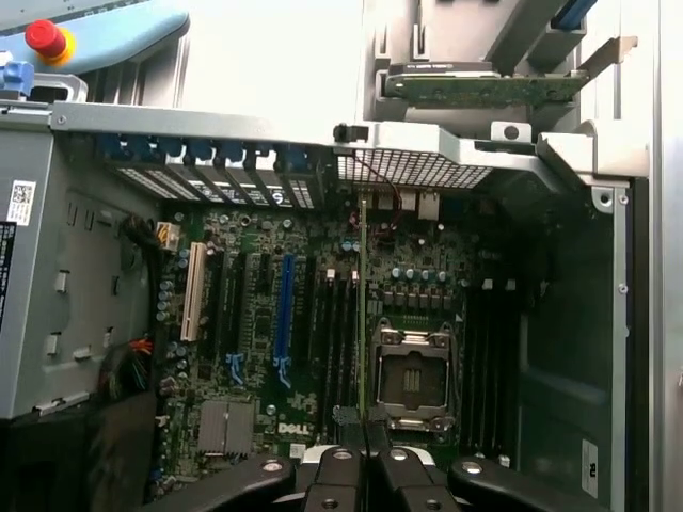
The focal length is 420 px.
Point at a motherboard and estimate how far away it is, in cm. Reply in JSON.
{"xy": [261, 319], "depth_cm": 37.4}
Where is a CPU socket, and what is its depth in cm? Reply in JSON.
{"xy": [413, 362], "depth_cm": 36.6}
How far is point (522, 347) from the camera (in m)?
0.365
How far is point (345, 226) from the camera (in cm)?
38.3
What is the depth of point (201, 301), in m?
0.375
